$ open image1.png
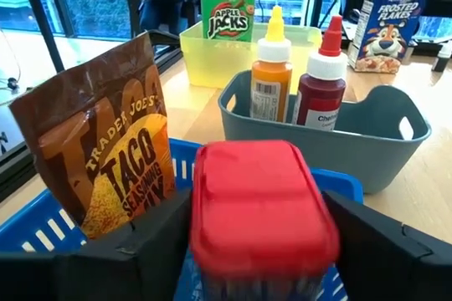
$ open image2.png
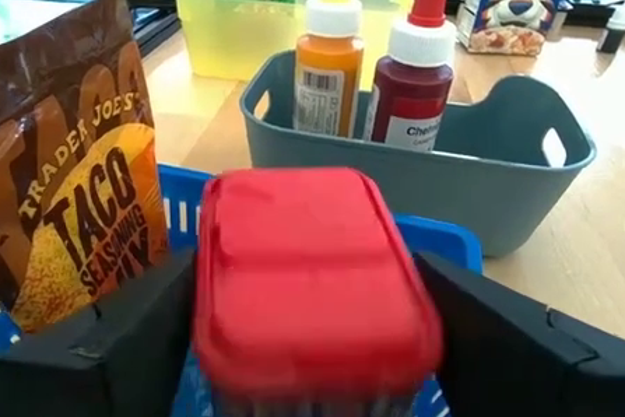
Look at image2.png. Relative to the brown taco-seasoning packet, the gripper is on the right.
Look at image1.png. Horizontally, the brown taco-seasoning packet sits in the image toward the left.
